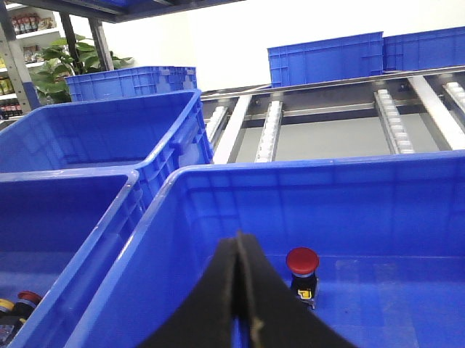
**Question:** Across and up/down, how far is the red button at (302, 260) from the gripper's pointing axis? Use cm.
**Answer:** Move 8.1 cm right and 18.5 cm down.

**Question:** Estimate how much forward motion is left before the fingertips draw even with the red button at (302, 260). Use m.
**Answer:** Something like 0.263 m.

